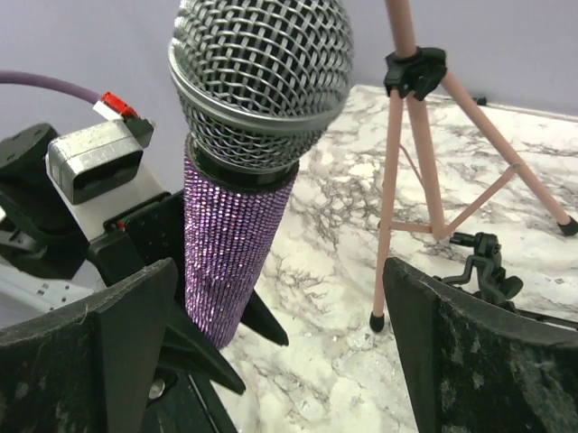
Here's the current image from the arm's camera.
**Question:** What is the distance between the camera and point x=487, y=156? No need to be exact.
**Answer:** 604 millimeters.

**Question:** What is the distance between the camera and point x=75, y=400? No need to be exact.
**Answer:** 81 millimeters.

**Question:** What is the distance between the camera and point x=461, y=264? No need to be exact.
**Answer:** 493 millimeters.

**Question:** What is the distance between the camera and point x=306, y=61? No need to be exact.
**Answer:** 84 millimeters.

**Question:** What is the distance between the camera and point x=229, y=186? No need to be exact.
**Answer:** 115 millimeters.

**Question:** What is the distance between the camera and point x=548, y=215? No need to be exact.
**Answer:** 488 millimeters.

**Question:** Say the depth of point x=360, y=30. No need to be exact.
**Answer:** 842 millimeters.

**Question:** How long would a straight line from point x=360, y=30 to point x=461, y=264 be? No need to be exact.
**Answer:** 628 millimeters.

